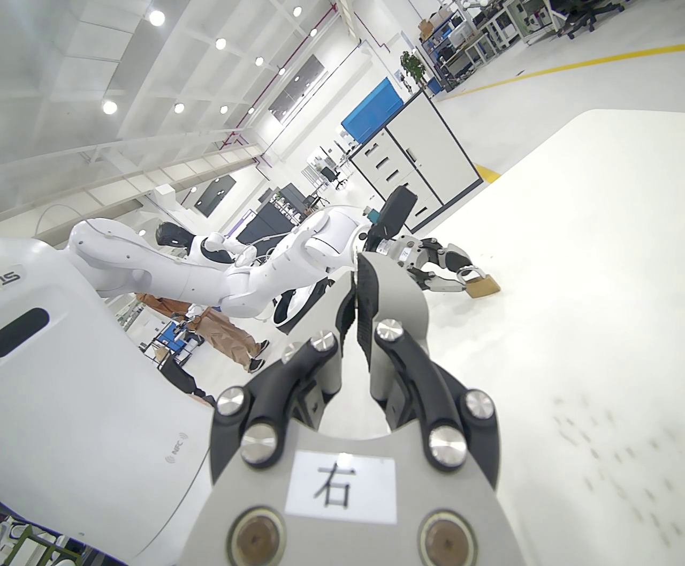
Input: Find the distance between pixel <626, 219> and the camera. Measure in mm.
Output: Roughly 294 mm.
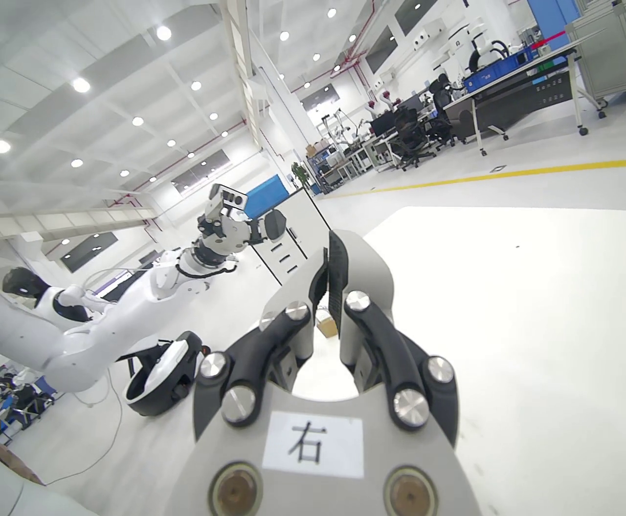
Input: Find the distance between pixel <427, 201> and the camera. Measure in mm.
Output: Roughly 2462 mm.
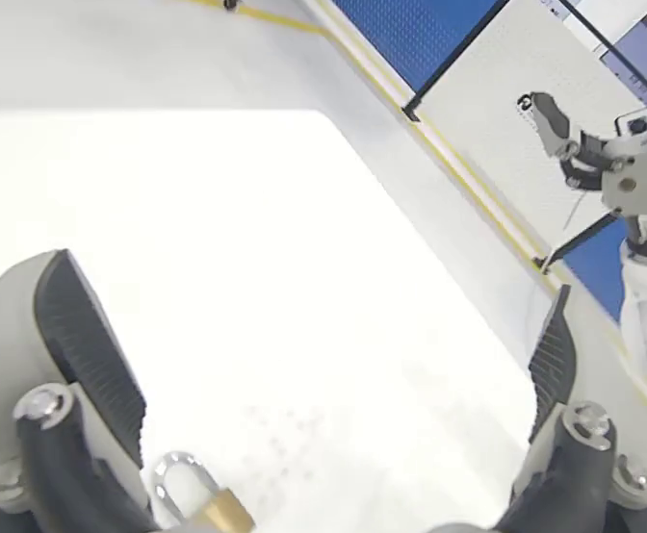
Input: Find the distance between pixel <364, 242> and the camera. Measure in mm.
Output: Roughly 622 mm.
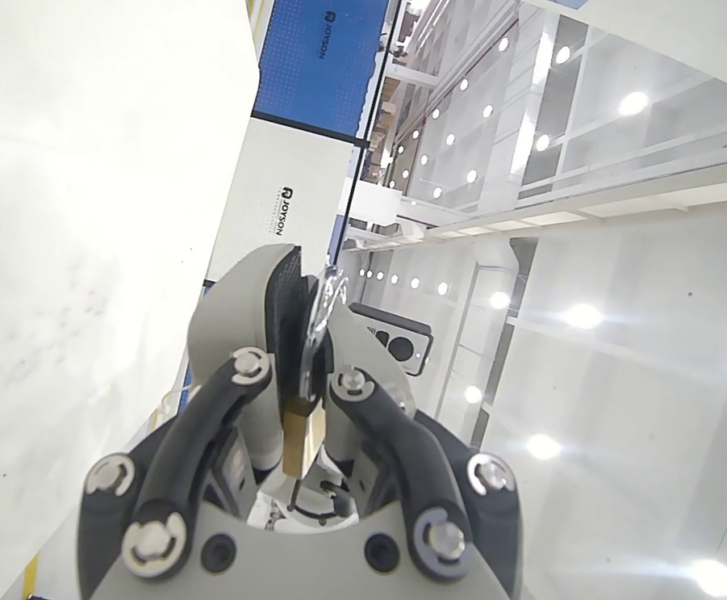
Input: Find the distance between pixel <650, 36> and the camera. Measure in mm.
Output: Roughly 3262 mm.
